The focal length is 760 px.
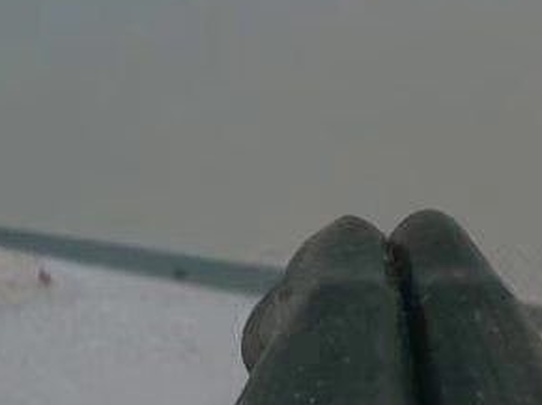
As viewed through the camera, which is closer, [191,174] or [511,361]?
[511,361]

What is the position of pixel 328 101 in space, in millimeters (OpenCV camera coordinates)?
(16, -28, 206)

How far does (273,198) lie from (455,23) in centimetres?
7.2

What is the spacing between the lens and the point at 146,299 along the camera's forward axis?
0.253m

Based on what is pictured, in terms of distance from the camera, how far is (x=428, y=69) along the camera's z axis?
0.638 ft

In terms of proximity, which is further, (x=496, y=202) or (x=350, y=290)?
(x=496, y=202)

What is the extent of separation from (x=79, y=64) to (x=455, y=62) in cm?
11.2

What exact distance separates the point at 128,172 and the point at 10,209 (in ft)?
0.162

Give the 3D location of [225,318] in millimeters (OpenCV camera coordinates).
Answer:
(-14, 37, 244)

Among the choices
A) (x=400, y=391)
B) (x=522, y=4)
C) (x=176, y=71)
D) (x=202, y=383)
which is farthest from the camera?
(x=202, y=383)

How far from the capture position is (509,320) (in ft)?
0.231

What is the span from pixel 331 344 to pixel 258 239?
0.530 ft

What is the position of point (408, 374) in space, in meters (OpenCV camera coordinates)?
(0.012, 0.015, 0.066)

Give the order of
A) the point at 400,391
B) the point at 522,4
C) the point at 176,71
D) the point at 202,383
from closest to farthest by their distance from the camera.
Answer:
the point at 400,391 < the point at 522,4 < the point at 176,71 < the point at 202,383

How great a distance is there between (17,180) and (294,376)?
0.679ft

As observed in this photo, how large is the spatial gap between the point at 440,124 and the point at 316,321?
138 mm

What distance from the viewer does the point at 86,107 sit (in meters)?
0.234

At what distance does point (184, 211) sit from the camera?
9.22 inches

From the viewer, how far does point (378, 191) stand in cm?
20.9

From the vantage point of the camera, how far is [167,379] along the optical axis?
0.261 meters

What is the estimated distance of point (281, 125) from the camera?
0.213 m

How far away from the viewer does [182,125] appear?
0.224 m

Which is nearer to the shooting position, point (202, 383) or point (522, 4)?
point (522, 4)
